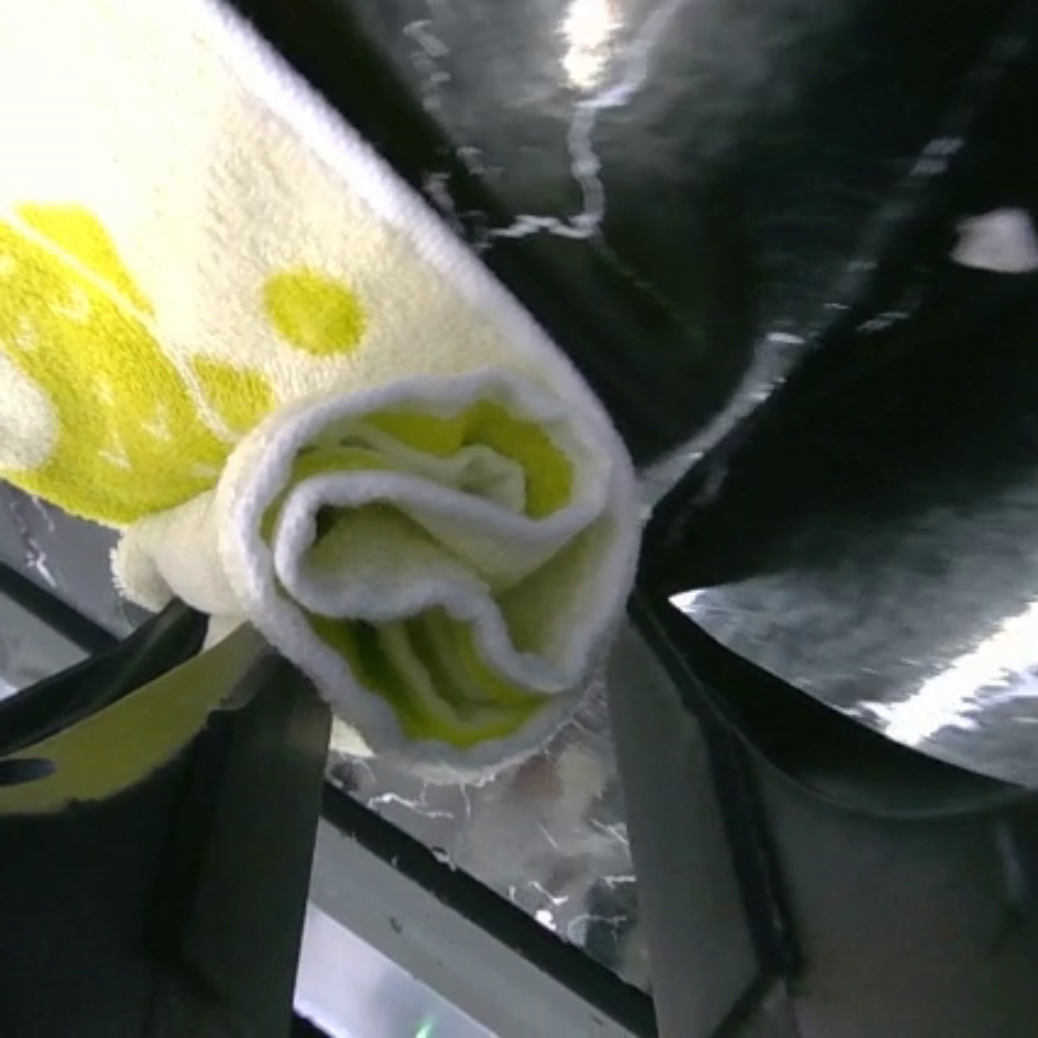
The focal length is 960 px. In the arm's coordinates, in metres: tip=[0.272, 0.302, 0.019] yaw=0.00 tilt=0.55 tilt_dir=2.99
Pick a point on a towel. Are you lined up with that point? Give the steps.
Towel: pixel (108, 255)
Where the gripper would land: (506, 534)
Error right in the image ~ -0.058 m
Error up in the image ~ 0.042 m
Image right, in the arm's axes = (cos(yaw), sin(yaw)) = (cos(0.00), sin(0.00)) = (1.000, 0.000)
Image up, in the arm's axes = (-sin(yaw), cos(yaw)) = (0.000, 1.000)
Move = error right * image right + error up * image up = -0.058 * (1.000, 0.000) + 0.042 * (0.000, 1.000) = (-0.058, 0.042) m
New position = tip + move = (0.272, 0.302) + (-0.058, 0.042) = (0.214, 0.344) m
Length of the move = sqrt((-0.058)**2 + 0.042**2) = 0.072 m
Lined up (within 0.02 m)? 0.072 >= 0.02, so no
